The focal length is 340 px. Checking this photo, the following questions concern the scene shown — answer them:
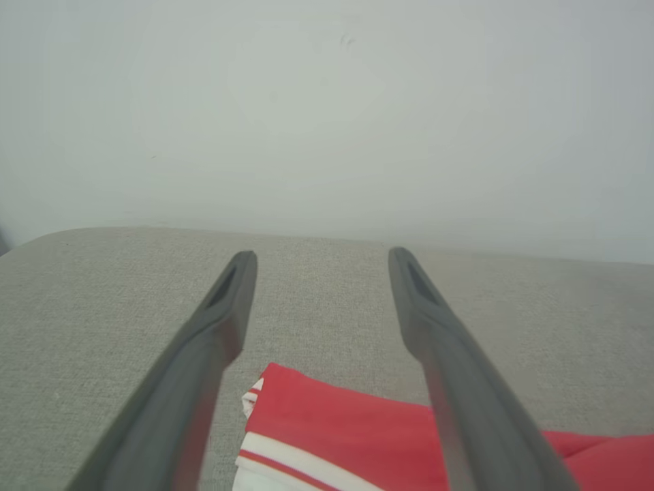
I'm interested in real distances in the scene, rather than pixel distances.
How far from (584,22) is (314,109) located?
442 millimetres

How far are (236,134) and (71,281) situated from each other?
0.34m

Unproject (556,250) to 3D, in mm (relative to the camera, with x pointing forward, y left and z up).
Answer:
(671, -476, -11)

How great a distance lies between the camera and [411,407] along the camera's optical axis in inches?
8.89

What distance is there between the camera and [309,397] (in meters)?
0.23

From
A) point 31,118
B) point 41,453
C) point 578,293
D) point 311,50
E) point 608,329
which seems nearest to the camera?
point 41,453

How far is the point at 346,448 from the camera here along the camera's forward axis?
205mm

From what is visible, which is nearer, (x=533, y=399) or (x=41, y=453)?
(x=41, y=453)

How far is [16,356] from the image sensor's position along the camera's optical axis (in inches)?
10.19

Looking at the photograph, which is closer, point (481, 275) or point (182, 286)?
point (182, 286)

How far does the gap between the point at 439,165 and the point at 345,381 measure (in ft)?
1.48

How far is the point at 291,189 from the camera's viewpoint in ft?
2.02

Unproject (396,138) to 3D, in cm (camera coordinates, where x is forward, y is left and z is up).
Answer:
(56.3, -11.8, 18.5)

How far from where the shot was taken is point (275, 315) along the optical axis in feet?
1.03

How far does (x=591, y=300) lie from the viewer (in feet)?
1.22

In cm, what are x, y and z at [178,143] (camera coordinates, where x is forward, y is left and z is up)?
(57.9, 25.8, 17.7)

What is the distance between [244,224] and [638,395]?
59.6cm

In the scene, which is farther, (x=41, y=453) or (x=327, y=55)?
(x=327, y=55)

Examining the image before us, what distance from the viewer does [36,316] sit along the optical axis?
0.975 feet

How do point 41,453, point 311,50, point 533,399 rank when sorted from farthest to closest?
1. point 311,50
2. point 533,399
3. point 41,453

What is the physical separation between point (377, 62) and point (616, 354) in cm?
48.2

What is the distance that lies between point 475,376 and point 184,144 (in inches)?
24.30

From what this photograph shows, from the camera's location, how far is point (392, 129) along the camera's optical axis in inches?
21.90
